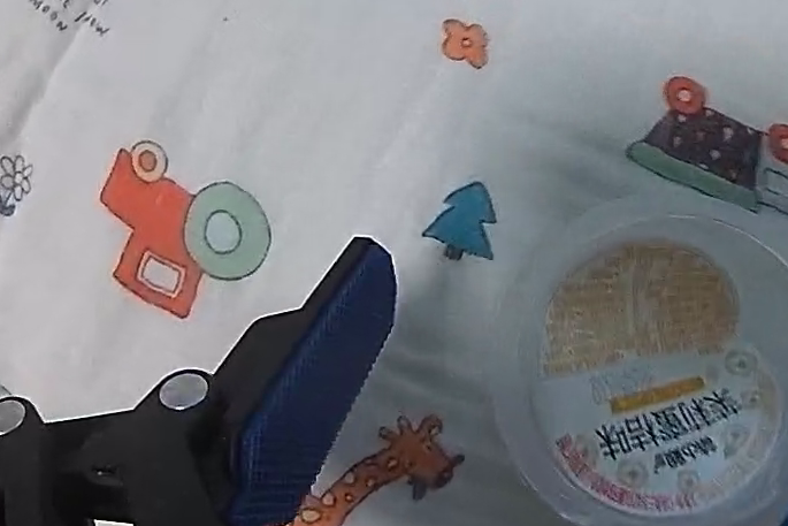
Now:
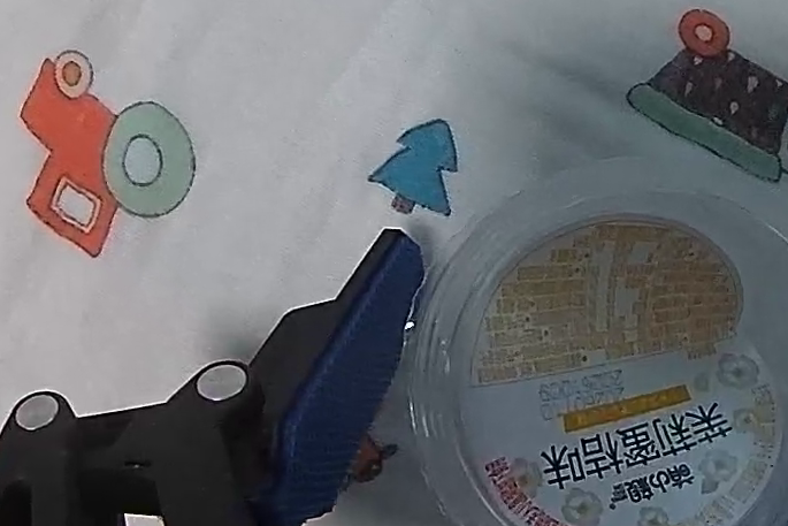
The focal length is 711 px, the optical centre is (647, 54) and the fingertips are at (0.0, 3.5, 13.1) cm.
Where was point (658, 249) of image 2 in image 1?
[670, 265]
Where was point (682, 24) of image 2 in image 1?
[667, 90]
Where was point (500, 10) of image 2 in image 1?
[516, 88]
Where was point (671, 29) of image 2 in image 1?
[658, 94]
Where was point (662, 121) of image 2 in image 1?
[657, 170]
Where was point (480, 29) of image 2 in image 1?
[501, 104]
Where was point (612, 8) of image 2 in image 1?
[607, 80]
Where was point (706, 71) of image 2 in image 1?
[690, 127]
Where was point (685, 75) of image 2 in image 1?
[672, 131]
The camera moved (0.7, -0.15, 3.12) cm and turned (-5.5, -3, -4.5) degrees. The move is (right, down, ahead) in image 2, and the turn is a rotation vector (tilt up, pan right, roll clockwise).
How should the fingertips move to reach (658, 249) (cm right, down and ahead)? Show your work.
In image 1: (670, 265)
Lens distortion: small
With the camera's turn undone = (670, 265) rotated by (5.5, 3, 4.5) degrees = (693, 196)
Shift in y = 196 - 249 = -53 px
Pixels from centre = 196 - 54 = 142 px
Depth = (focal length × move down - pixels from centre × move ahead) / shift = (711 × (-0.15) - 142 × 3.12) / (-53) = (-106.65 - 443.04) / (-53) = -549.69 / (-53) = 10.4 cm
Right of the camera = (x - centre x) × depth / focal length = (658 - 647) × 10.4 / 711 = 0.2 cm
Down from the camera = (y - centre y) × depth / focal length = (249 - 54) × 10.4 / 711 = 2.9 cm
Offset = (right, down, depth) - fingertips = (0.2, 2.9, 10.4) - (0.0, 3.5, 13.1) = (0.2, -0.6, -2.7) cm
Between the fingers? maybe
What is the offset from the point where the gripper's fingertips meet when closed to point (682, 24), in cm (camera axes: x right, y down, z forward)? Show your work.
In image 1: (667, 90)
Lens distortion: small
With the camera's turn undone = (667, 90) rotated by (5.5, 3, 4.5) degrees = (704, 25)
Shift in x = 704 - 682 = 22 px
Pixels from centre = 704 - 647 = 57 px
Depth = (focal length × move right - pixels from centre × move ahead) / shift = (711 × 0.7 - 57 × 3.12) / 22 = (497.7 - 177.84) / 22 = 319.86 / 22 = 14.5 cm
Right of the camera = (x - centre x) × depth / focal length = (682 - 647) × 14.5 / 711 = 0.7 cm
Down from the camera = (y - centre y) × depth / focal length = (24 - 54) × 14.5 / 711 = -0.6 cm
Offset = (right, down, depth) - fingertips = (0.7, -0.6, 14.5) - (0.0, 3.5, 13.1) = (0.7, -4.1, 1.4) cm
Between the fingers? no
